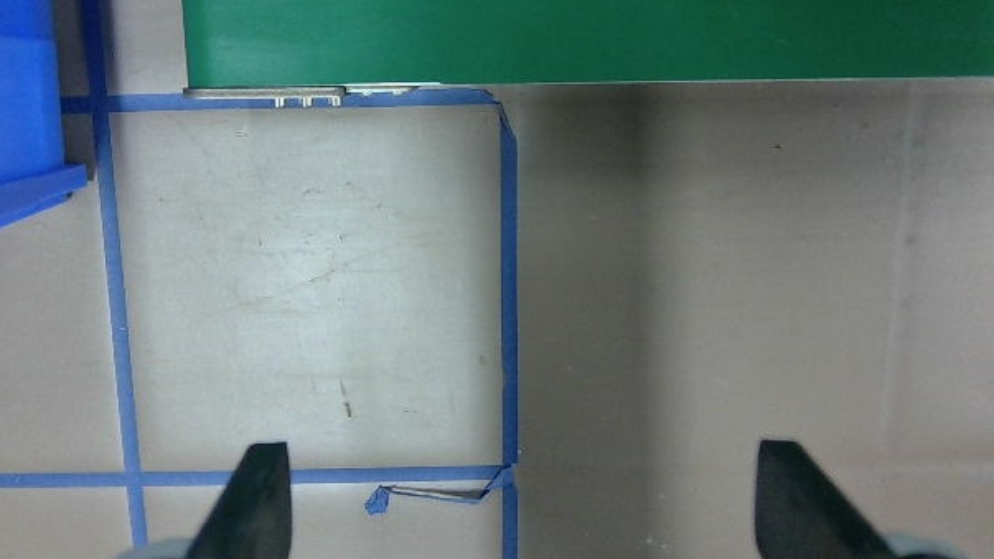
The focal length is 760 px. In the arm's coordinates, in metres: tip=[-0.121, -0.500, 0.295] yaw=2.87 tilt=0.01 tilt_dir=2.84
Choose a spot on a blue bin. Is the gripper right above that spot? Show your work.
Blue bin: at (2, 172)
Where the gripper would land: (488, 220)
Gap right in the picture ≈ -0.248 m
Gap up in the picture ≈ 0.043 m
Picture right, in the arm's axes = (cos(yaw), sin(yaw)) = (cos(2.87), sin(2.87)) = (-0.963, 0.268)
Picture up, in the arm's axes = (-sin(yaw), cos(yaw)) = (-0.268, -0.963)
Move = gap right × picture right + gap up × picture up = -0.248 × (-0.963, 0.268) + 0.043 × (-0.268, -0.963) = (0.227, -0.108) m
Goal = tip + move = (-0.121, -0.500) + (0.227, -0.108) = (0.106, -0.608) m
Length of the move = √(0.227² + (-0.108)²) = 0.251 m
Lined up (within 0.02 m)? 0.251 ≥ 0.02, so no
